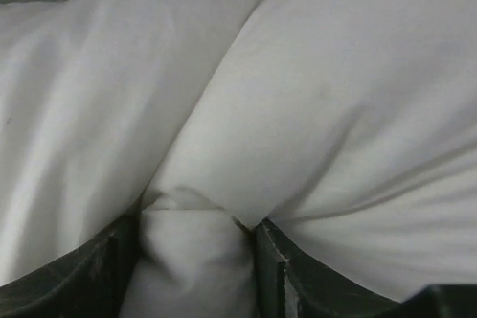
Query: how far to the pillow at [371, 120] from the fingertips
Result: 6.9 centimetres
